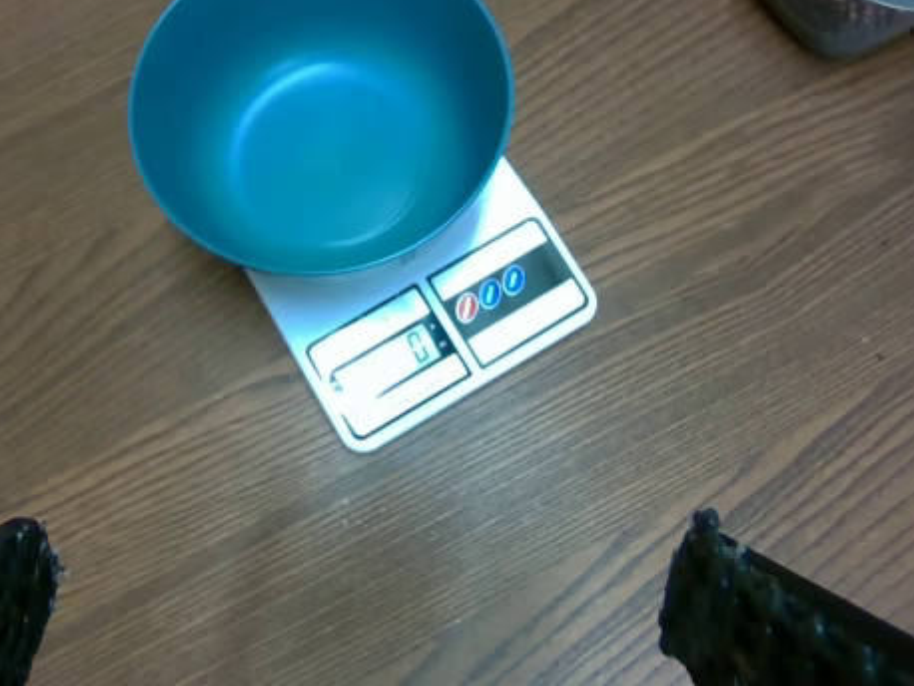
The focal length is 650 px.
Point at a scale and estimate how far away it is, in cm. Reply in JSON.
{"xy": [404, 330], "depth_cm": 33.6}
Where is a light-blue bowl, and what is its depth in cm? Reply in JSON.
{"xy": [320, 106], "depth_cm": 34.7}
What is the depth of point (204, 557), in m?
0.332
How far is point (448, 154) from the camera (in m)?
0.332
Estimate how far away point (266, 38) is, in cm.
33.3
